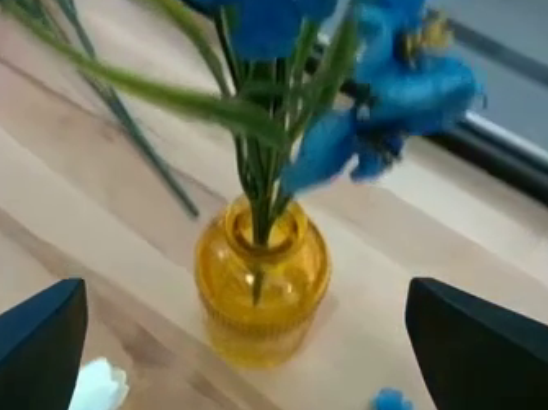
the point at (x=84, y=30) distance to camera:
44.7 centimetres.
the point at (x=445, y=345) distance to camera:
9.7 centimetres.
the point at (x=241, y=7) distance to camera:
10.6 centimetres.
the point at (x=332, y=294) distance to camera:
34.6 centimetres.
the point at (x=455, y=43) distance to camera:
167.8 centimetres.
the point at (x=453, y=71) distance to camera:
9.3 centimetres.
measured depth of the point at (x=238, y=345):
28.0 centimetres.
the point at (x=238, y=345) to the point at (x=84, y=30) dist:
31.2 centimetres.
